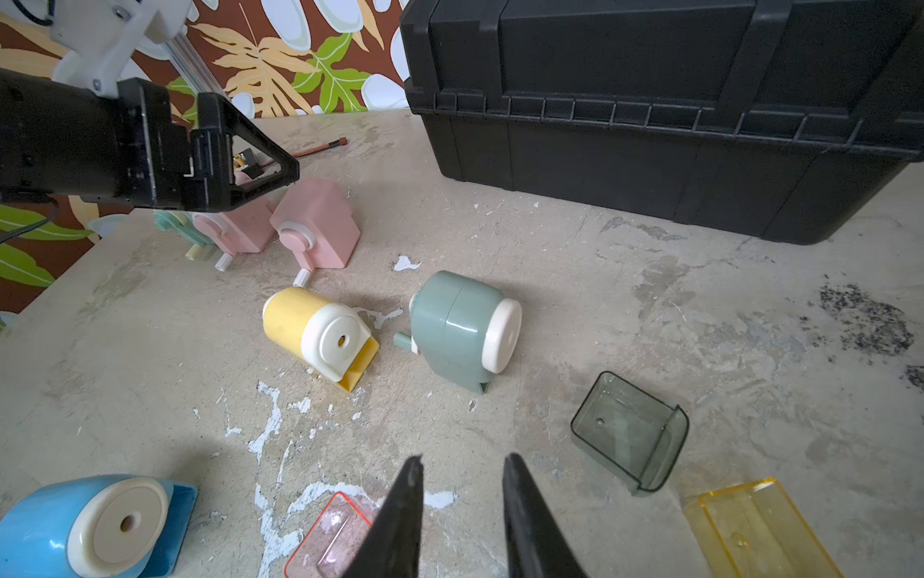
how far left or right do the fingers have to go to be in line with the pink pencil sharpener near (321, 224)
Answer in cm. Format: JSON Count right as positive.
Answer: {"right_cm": -14.6}
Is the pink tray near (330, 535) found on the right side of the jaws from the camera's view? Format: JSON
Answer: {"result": false}
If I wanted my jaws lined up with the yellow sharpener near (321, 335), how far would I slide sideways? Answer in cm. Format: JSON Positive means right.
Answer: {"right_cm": -10.0}
